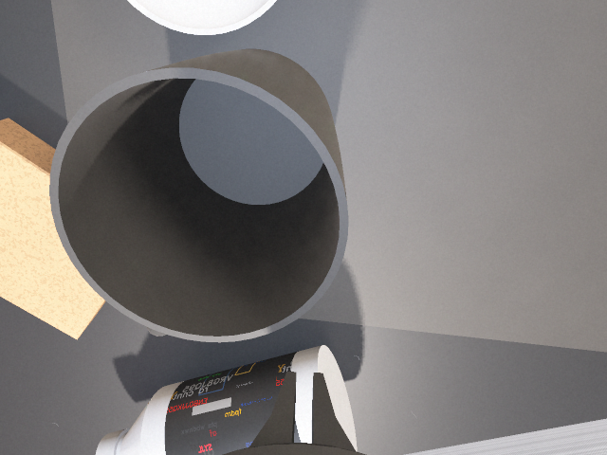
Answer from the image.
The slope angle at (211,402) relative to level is 75°.
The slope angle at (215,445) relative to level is 38°.
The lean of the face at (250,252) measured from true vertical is 1°.
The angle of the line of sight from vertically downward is 26°.
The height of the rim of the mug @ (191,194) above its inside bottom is 10.0 cm.
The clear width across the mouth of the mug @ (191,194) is 7.7 cm.
